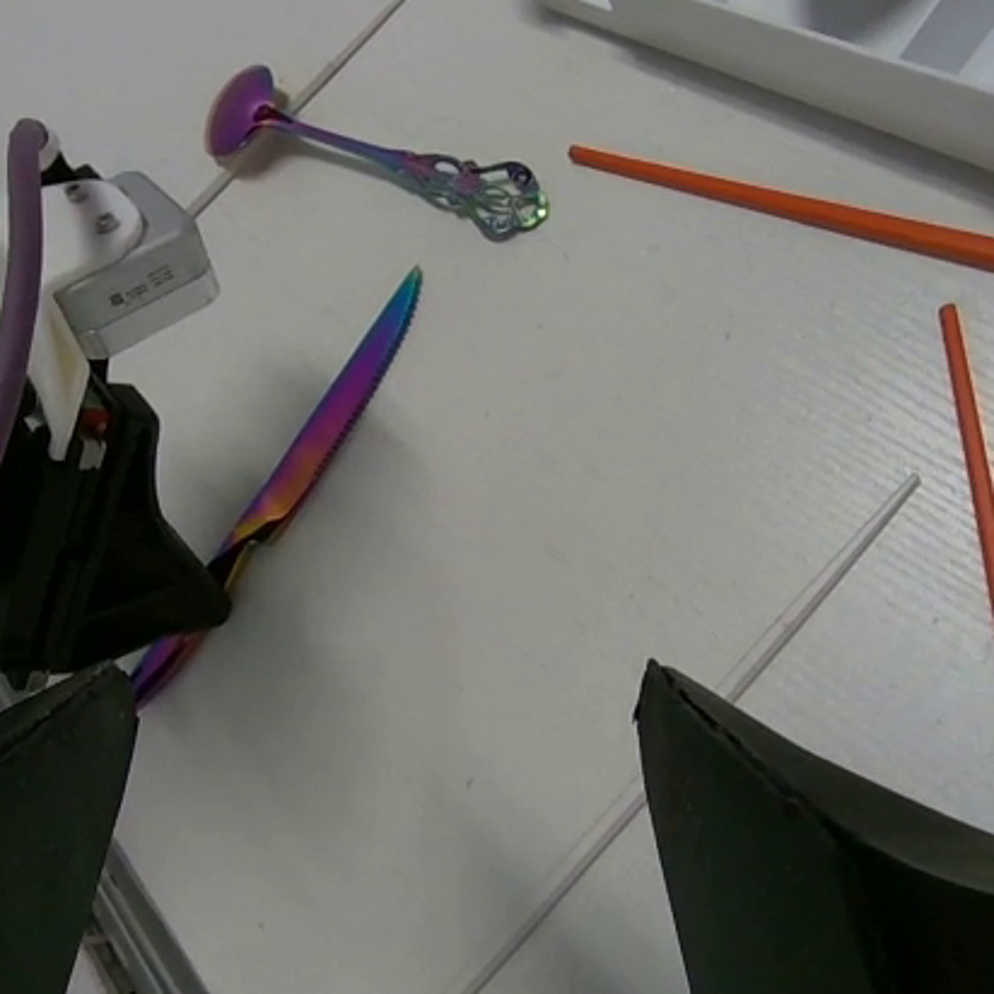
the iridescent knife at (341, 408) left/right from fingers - left by 2.7 centimetres
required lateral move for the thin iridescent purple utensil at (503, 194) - right
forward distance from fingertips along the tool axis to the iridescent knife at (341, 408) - 19.5 centimetres
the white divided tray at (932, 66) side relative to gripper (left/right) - right
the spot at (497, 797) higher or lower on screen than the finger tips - lower
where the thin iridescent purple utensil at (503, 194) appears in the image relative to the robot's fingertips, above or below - above
